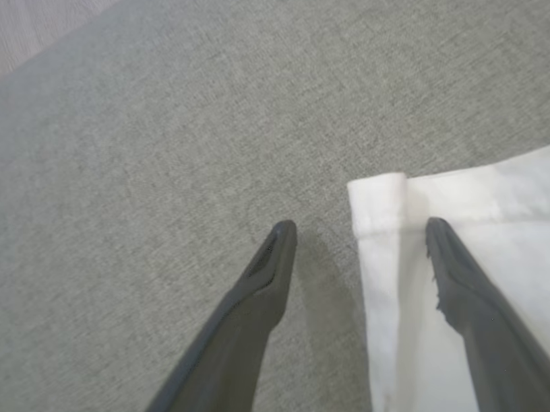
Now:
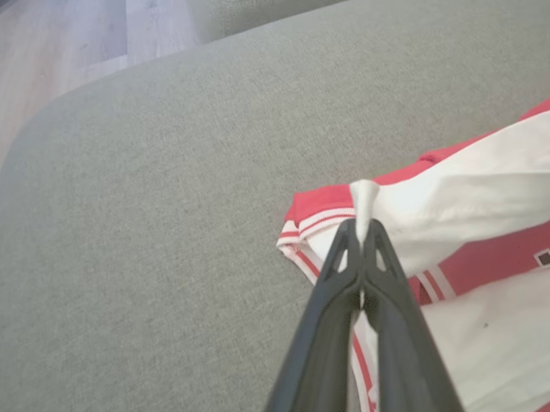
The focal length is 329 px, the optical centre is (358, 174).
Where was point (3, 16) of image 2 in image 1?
out of view
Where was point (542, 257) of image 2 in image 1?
out of view
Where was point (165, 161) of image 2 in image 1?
out of view
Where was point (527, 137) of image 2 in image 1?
moved
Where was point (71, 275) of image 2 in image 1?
out of view
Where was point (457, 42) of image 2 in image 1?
out of view
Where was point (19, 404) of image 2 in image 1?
out of view
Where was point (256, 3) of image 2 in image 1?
out of view
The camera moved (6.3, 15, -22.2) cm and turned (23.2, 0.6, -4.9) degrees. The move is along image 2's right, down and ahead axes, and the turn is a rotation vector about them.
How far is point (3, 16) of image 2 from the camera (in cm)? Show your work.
Same point in image 1: out of view, so can't triangulate
Estimated depth: about 130.3 cm
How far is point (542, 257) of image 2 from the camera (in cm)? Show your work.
Same point in image 1: out of view, so can't triangulate
Estimated depth: about 20.2 cm
